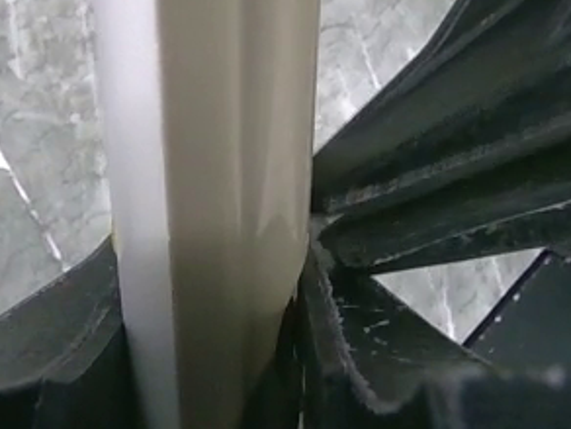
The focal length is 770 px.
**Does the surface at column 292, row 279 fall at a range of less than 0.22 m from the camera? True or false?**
true

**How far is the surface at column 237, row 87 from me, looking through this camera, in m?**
approx. 0.071 m

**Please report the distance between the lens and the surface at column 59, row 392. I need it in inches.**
approx. 2.5 in

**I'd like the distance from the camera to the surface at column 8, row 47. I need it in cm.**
approx. 27.6 cm

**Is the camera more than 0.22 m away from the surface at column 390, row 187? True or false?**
false

